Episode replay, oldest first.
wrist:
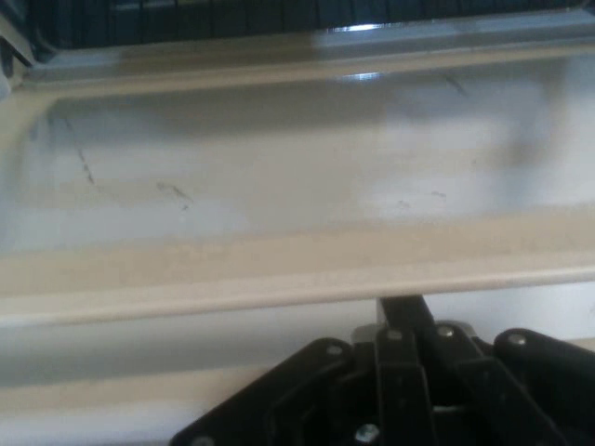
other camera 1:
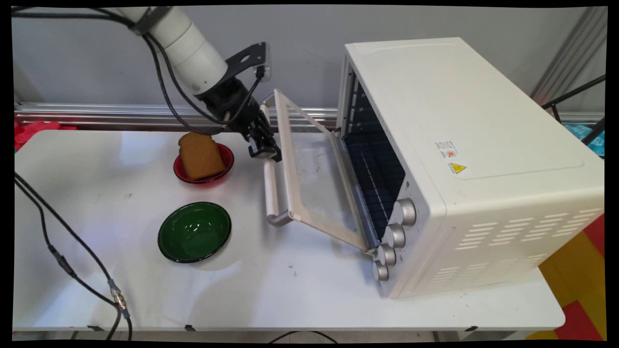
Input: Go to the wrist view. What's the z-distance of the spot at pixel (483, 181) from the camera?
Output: Approximately 394 millimetres
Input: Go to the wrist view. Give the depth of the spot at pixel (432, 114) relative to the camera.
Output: Approximately 405 millimetres
